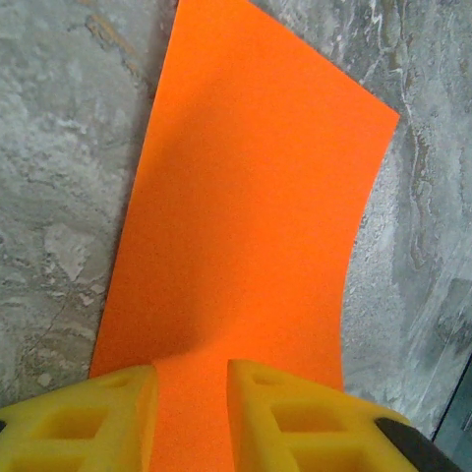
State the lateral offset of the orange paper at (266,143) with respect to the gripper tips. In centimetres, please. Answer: That's 1.9 cm right.
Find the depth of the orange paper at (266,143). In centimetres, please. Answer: Somewhere near 9.1 cm.
